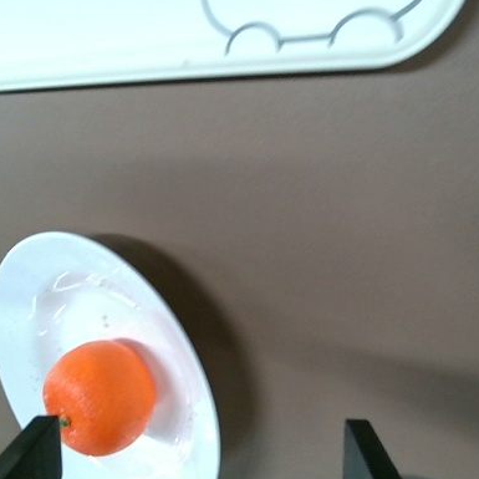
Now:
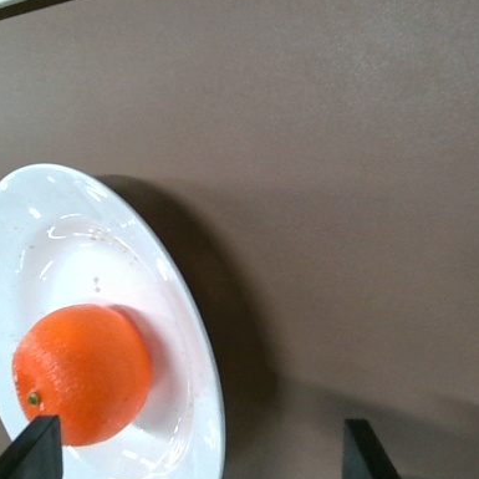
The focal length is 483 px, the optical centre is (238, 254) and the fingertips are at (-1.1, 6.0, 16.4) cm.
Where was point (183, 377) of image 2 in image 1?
[182, 396]
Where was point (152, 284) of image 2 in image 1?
[153, 323]
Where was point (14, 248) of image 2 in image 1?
[29, 294]
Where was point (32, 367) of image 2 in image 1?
[63, 398]
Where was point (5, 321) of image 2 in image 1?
[24, 349]
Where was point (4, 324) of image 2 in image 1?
[23, 351]
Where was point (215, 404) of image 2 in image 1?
[212, 422]
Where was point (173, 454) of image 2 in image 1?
[177, 456]
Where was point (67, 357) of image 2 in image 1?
[92, 389]
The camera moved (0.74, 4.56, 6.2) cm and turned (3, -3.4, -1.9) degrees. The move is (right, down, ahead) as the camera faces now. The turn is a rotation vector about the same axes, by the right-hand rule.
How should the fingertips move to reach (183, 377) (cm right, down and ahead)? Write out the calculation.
Same point in image 1: (182, 396)
Lens distortion: small
With the camera's turn undone = (182, 396) rotated by (-3, 3.4, 1.9) degrees = (205, 422)
Parallax in y = 422 − 377 = 45 px
Pixels from centre = 422 − 254 = 168 px
Depth = (focal length × move down − pixels from centre × move ahead) / parallax = (483 × 4.56 − 168 × 6.2) / 45 = (2202.48 − 1041.6) / 45 = 1160.88 / 45 = 25.8 cm
Right of the camera = (x − centre x) × depth / focal length = (183 − 238) × 25.8 / 483 = -2.9 cm
Down from the camera = (y − centre y) × depth / focal length = (377 − 254) × 25.8 / 483 = 6.6 cm
Offset = (right, down, depth) − fingertips = (-2.9, 6.6, 25.8) − (-1.1, 6.0, 16.4) = (-1.8, 0.6, 9.4) cm
Between the fingers? no
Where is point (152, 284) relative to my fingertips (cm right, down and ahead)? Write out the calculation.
Same point in image 1: (153, 323)
Lens distortion: small
With the camera's turn undone = (153, 323) rotated by (-3, 3.4, 1.9) degrees = (179, 346)
Parallax in y = 346 − 284 = 62 px
Pixels from centre = 346 − 254 = 92 px
Depth = (focal length × move down − pixels from centre × move ahead) / parallax = (483 × 4.56 − 92 × 6.2) / 62 = (2202.48 − 570.4) / 62 = 1632.08 / 62 = 26.3 cm
Right of the camera = (x − centre x) × depth / focal length = (152 − 238) × 26.3 / 483 = -4.7 cm
Down from the camera = (y − centre y) × depth / focal length = (284 − 254) × 26.3 / 483 = 1.6 cm
Offset = (right, down, depth) − fingertips = (-4.7, 1.6, 26.3) − (-1.1, 6.0, 16.4) = (-3.6, -4.4, 9.9) cm
Between the fingers? no
